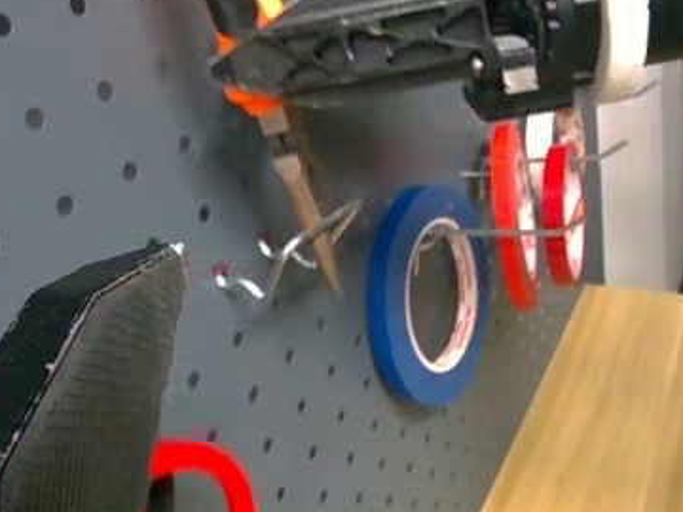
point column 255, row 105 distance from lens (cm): 22.6
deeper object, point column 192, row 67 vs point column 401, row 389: point column 401, row 389
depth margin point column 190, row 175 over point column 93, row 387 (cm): 16.6
